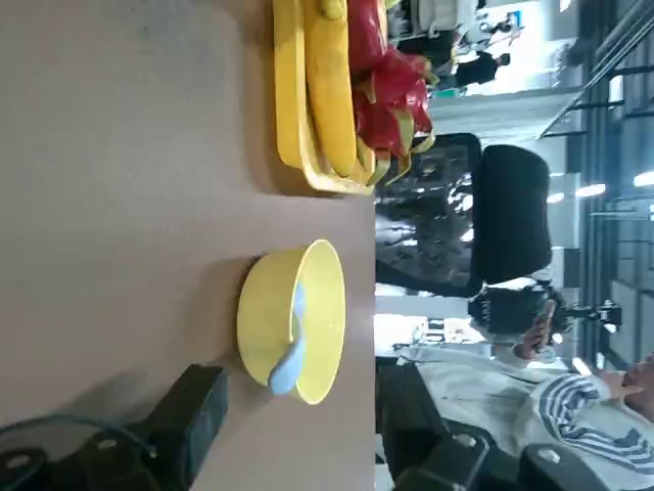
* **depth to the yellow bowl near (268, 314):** 0.248 meters.
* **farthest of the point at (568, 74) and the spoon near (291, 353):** The point at (568, 74).
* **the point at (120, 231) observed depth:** 0.177 meters.
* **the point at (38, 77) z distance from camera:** 0.142 meters.
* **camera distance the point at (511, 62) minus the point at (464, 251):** 4.498 meters.
